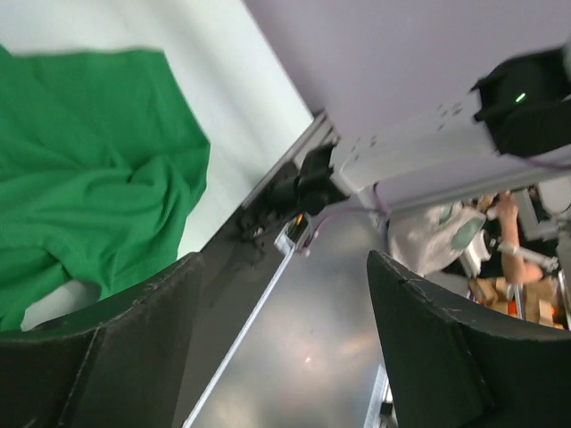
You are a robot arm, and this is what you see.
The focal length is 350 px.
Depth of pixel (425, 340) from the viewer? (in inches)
roughly 3.4 inches
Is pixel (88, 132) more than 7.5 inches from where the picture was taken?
yes
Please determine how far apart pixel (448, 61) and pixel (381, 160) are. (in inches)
roughly 14.1 inches
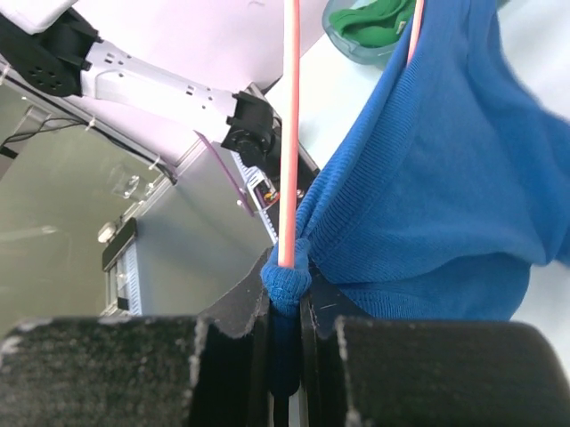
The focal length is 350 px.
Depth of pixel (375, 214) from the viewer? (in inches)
roughly 6.9 inches
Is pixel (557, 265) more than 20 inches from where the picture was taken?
no
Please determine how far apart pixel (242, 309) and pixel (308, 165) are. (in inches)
roughly 19.9 inches
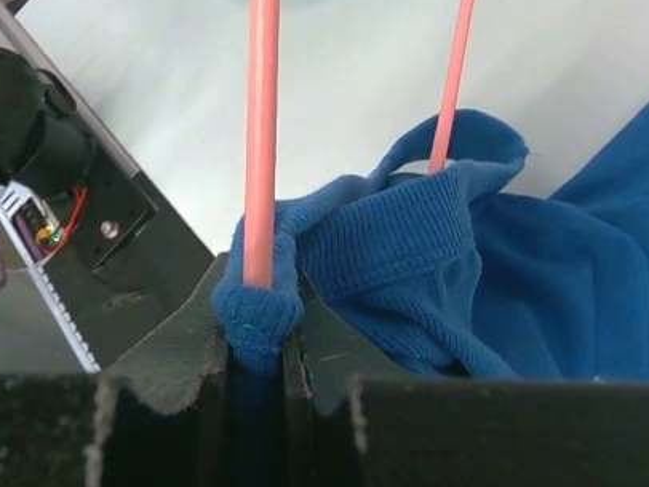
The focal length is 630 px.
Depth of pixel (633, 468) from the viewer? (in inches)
roughly 1.4 inches
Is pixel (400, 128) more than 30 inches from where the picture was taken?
no
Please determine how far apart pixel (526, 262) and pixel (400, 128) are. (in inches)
roughly 5.8 inches
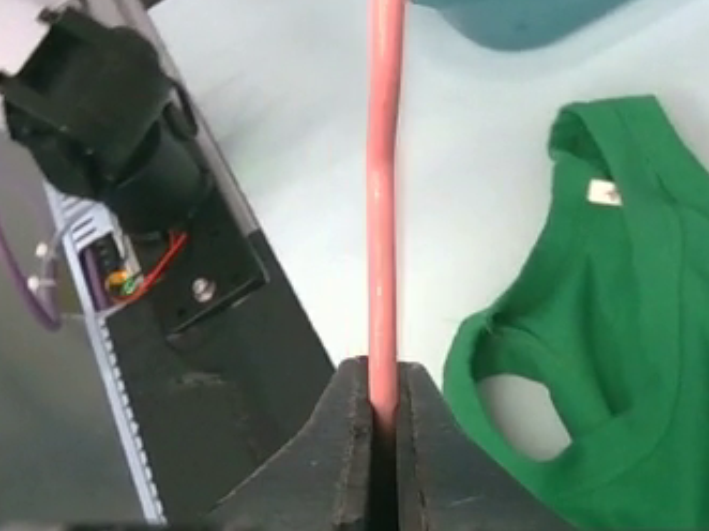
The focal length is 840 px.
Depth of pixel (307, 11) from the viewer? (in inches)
roughly 25.3 inches
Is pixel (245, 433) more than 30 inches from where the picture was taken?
no
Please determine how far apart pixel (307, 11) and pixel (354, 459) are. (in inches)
roughly 23.1 inches
